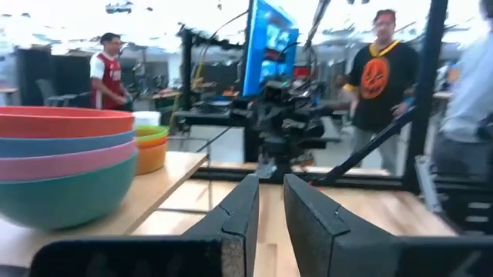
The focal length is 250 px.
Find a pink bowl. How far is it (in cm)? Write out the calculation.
Pixel: (31, 168)
Edges: (66, 153), (69, 175)
Apparent span = sqrt((69 - 66)**2 + (175 - 153)**2) = 22 px
Physical span ~ 2.0 cm
Distance from the camera = focal length * physical span / apparent span = 250 * 2.0 / 22 = 22.7 cm
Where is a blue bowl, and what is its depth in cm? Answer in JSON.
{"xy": [16, 147], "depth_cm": 20.6}
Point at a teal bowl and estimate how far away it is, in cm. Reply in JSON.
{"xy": [48, 204], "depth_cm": 22.6}
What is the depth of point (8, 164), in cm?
20.0
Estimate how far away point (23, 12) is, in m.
4.245
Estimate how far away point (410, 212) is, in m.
0.590
